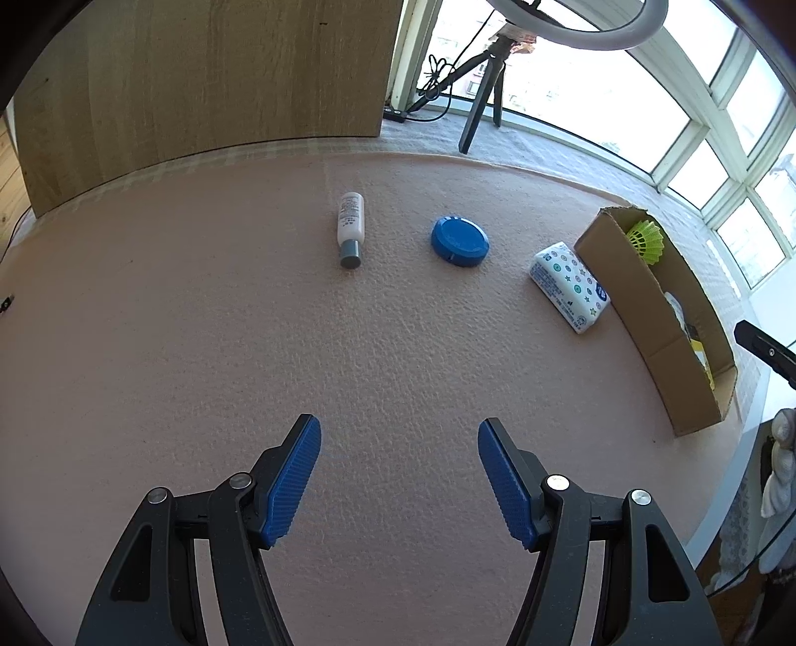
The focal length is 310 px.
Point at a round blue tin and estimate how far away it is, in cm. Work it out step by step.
Pixel: (459, 241)
Opposite edges: (433, 228), (486, 255)
Apparent size = sqrt((486 - 433)^2 + (255 - 228)^2) = 59 px
Real size ≈ 4.9 cm
Distance from the camera = focal length * real size / apparent size = 310 * 4.9 / 59 = 25.7 cm
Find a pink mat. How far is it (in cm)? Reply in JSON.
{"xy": [199, 323], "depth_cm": 17.6}
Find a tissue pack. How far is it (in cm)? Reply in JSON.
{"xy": [570, 286], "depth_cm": 22.6}
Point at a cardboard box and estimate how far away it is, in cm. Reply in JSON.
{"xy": [632, 298], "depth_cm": 24.5}
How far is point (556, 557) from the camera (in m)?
0.046
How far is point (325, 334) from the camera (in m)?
0.192
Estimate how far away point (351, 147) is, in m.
0.306
